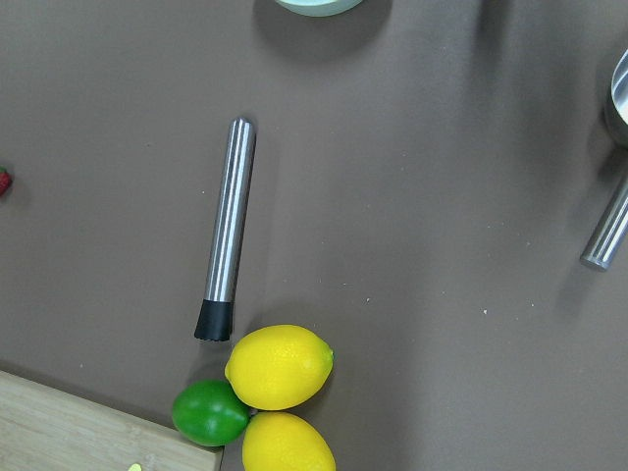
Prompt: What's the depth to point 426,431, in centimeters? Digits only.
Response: 38.2

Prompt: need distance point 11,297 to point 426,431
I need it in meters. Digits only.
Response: 0.445

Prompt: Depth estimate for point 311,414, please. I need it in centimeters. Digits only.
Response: 40.4

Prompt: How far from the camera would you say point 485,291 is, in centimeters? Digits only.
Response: 37.9

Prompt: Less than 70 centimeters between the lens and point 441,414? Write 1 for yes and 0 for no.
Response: 1

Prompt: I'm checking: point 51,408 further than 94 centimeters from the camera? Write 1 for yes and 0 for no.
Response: 0

